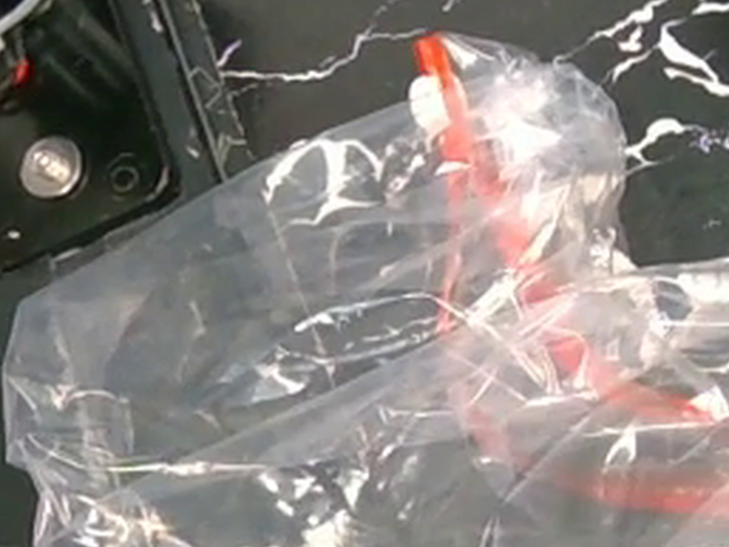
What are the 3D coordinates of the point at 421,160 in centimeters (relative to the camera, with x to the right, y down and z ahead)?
(1.7, -3.3, 33.8)

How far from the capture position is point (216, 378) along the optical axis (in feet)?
1.047

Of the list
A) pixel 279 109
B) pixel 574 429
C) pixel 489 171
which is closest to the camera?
pixel 574 429

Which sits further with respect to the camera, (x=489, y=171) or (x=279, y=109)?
(x=279, y=109)

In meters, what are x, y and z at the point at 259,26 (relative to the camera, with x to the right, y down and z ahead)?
(-0.032, -0.075, 0.364)

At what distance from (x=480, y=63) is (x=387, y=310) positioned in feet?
0.241

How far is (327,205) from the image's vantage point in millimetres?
342

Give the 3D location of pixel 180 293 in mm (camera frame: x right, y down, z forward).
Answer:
(-54, 7, 336)

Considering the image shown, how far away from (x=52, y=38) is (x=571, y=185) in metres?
0.174

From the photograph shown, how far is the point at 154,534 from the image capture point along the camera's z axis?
28.1cm

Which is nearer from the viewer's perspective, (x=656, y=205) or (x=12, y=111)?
(x=656, y=205)

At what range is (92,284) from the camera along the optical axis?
0.335 metres

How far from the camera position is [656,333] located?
0.254 metres

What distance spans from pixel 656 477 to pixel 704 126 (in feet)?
0.386

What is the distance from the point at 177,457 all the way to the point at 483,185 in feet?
0.367

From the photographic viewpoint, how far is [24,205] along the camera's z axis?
36.2 centimetres

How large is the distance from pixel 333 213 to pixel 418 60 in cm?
5.3

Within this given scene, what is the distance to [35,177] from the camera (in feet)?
1.184

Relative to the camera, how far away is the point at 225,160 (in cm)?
35.5

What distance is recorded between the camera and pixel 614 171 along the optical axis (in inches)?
11.82

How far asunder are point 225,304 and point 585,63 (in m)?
0.127

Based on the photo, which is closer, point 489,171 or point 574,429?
point 574,429

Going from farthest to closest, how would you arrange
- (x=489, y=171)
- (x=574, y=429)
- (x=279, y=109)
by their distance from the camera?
(x=279, y=109)
(x=489, y=171)
(x=574, y=429)
